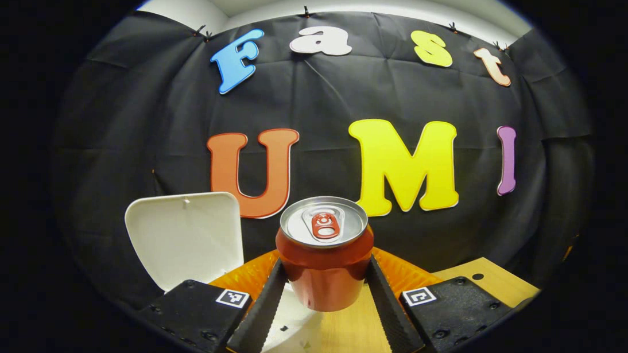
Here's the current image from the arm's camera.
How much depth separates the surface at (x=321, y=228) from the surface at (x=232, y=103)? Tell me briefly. The surface at (x=232, y=103) is farther by 43.0 centimetres.
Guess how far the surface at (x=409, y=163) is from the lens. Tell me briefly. That's 44.5 centimetres.
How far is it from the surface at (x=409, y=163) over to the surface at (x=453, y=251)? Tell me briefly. Around 40.3 centimetres.
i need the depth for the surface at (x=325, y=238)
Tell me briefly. Its depth is about 9.6 centimetres.
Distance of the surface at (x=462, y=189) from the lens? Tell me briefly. 42.5 centimetres or so.
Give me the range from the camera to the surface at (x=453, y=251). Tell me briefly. 44.4 centimetres.
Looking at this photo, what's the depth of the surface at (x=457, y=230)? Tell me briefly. Close to 43.0 centimetres.
